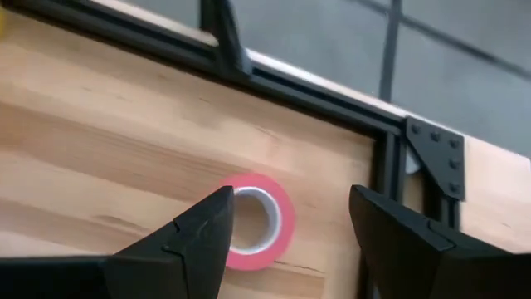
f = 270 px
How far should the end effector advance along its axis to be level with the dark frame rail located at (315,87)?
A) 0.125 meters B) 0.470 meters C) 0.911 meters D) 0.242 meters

A)

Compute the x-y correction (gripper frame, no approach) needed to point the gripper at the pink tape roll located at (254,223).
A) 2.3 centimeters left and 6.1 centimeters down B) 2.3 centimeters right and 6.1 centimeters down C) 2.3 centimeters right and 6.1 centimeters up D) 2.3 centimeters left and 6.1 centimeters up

A)

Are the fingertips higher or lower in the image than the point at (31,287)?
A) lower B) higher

B)

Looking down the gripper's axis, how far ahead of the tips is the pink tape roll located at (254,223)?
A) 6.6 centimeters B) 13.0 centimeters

A)

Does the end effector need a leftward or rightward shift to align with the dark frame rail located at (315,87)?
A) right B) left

A)

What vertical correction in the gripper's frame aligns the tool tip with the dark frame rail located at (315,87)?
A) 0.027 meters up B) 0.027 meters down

A)

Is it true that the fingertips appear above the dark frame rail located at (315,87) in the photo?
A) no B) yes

A)

